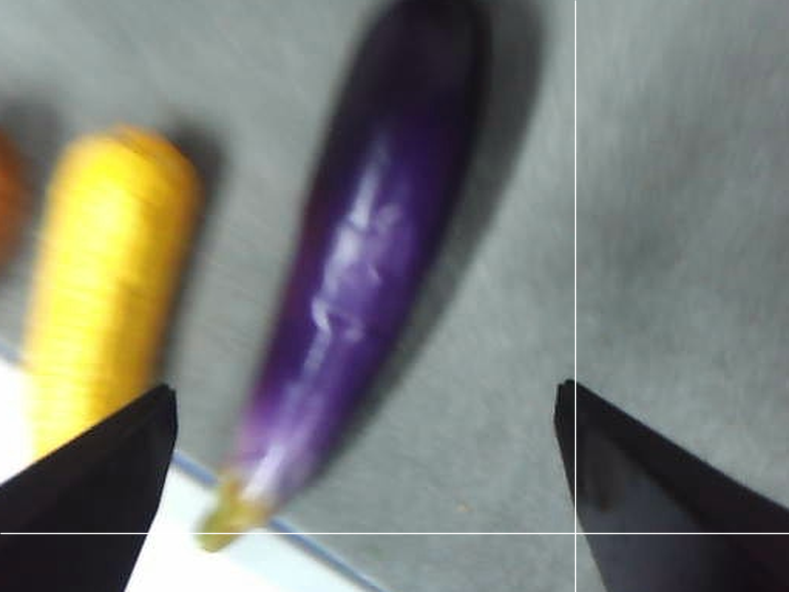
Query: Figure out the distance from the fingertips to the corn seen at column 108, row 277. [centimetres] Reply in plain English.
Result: roughly 15 centimeters
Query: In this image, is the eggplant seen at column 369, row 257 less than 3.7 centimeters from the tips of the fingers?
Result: Nope.
